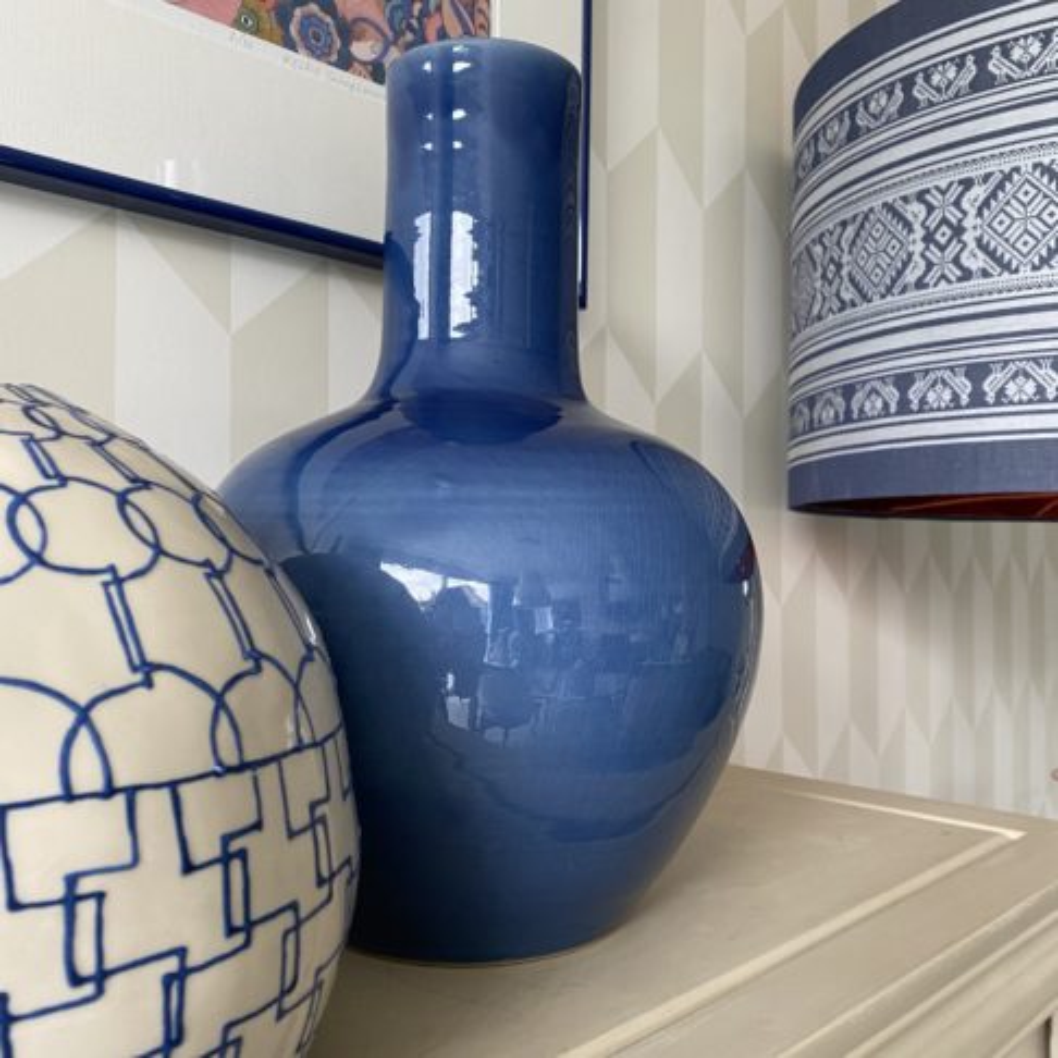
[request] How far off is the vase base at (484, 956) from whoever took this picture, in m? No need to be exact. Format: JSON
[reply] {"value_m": 0.73}
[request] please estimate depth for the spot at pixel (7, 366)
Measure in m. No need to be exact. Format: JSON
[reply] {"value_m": 0.85}
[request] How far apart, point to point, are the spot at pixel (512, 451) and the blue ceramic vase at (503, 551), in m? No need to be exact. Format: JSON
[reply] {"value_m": 0.05}
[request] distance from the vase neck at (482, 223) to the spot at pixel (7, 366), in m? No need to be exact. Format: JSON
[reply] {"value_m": 0.27}
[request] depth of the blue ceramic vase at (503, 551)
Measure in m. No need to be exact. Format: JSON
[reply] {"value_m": 0.68}
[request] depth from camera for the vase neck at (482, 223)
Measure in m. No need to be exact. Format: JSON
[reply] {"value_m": 0.76}
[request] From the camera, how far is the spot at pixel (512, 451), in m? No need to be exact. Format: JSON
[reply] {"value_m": 0.71}
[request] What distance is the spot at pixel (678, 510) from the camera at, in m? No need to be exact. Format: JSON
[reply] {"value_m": 0.72}
